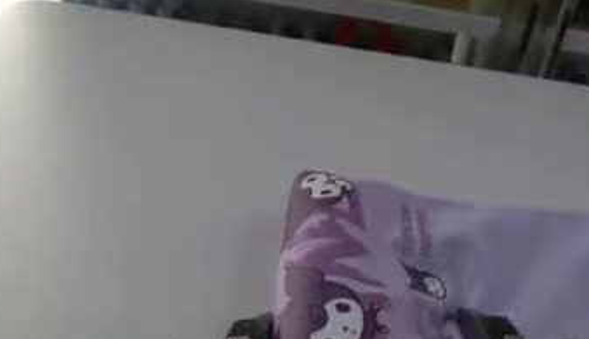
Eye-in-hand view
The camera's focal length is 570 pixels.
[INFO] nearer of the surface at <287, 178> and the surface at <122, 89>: The surface at <287, 178>
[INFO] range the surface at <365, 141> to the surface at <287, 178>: 7.8 centimeters
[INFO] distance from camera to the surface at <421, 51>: 128.1 centimeters
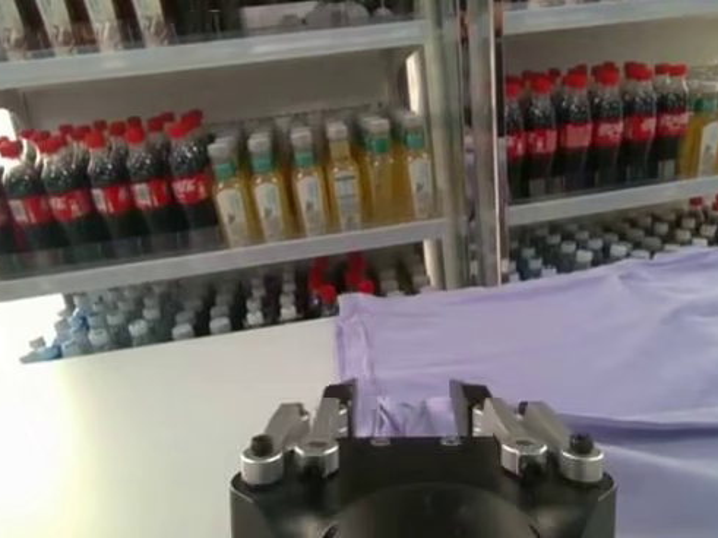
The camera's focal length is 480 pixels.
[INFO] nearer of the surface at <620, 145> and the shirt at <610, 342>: The shirt at <610, 342>
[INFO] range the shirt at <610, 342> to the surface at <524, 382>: 8.3 centimeters
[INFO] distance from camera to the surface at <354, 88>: 119.5 centimeters
